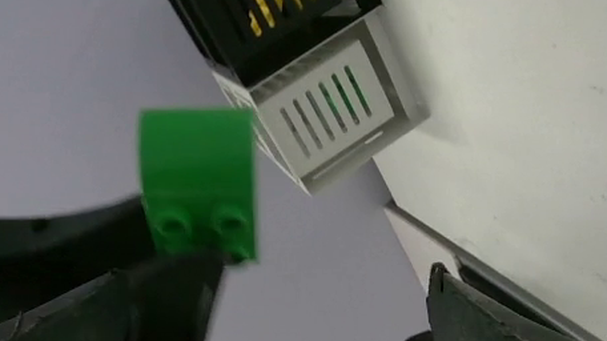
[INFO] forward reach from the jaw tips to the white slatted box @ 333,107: 276 millimetres
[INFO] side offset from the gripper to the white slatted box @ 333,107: right: 35 millimetres
